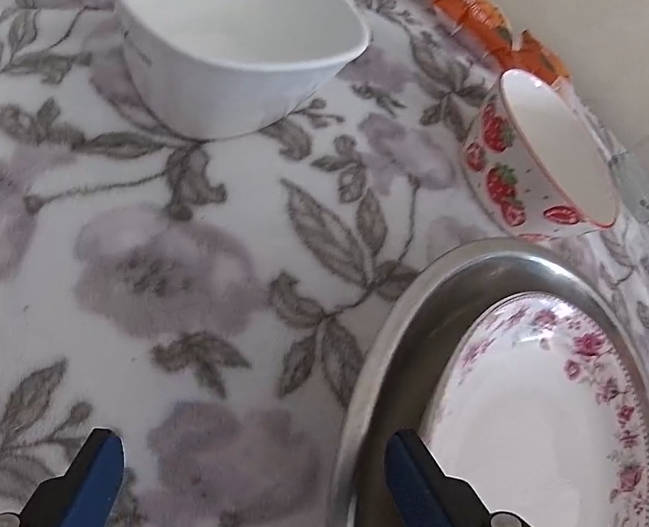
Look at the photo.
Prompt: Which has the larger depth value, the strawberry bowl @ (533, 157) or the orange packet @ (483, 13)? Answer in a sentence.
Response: In this photo, of the strawberry bowl @ (533, 157) and the orange packet @ (483, 13), the more distant one is the orange packet.

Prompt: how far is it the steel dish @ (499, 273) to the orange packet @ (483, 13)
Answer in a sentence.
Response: distance from the steel dish @ (499, 273) to the orange packet @ (483, 13) is roughly 28.0 cm

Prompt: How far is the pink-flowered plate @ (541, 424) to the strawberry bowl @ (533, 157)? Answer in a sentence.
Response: In the real scene, the pink-flowered plate @ (541, 424) and the strawberry bowl @ (533, 157) are separated by 13.2 cm, point to point.

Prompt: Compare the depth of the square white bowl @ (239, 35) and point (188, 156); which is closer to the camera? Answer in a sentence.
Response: Of the square white bowl @ (239, 35) and point (188, 156), the shallower in depth is point (188, 156).

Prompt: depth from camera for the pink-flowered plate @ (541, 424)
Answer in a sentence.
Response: The distance from the camera to the pink-flowered plate @ (541, 424) is 19.0 cm.

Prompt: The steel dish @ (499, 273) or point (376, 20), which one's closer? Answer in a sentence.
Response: Comparing how far point (376, 20) and the steel dish @ (499, 273) are from the camera, the nearer is the steel dish @ (499, 273).

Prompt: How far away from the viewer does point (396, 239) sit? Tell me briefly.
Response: The camera sees point (396, 239) at a depth of 22.3 cm.

